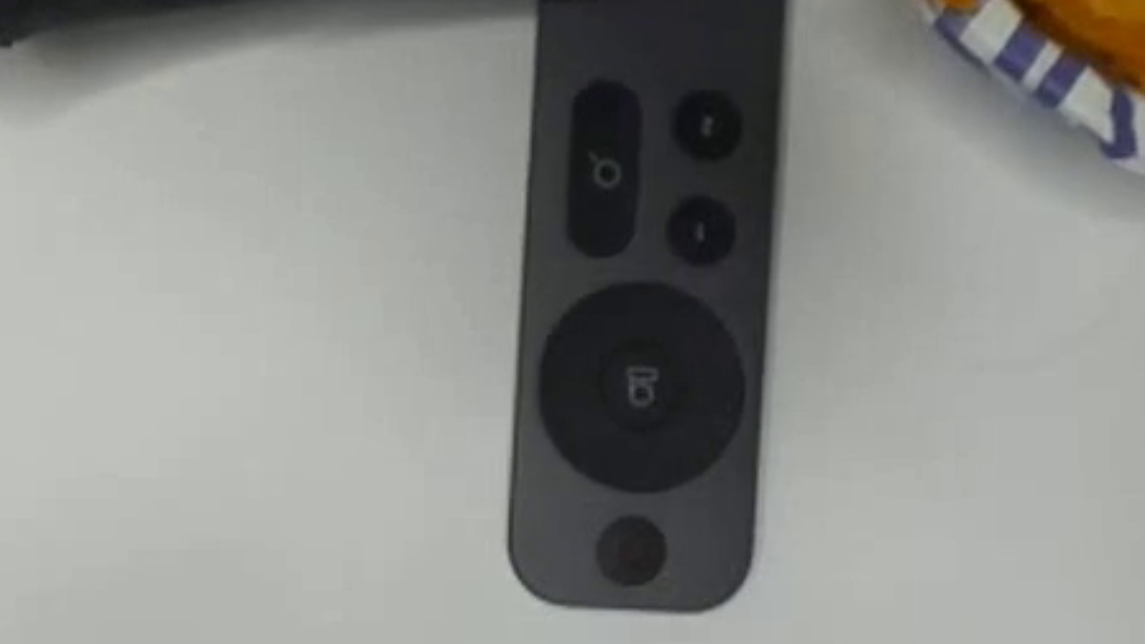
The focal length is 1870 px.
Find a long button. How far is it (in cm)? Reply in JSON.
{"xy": [604, 134], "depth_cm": 34.4}
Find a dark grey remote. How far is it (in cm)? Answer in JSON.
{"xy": [673, 26], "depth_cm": 34.5}
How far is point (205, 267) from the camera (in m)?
0.339
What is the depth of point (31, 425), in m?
0.335
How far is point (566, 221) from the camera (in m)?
0.345
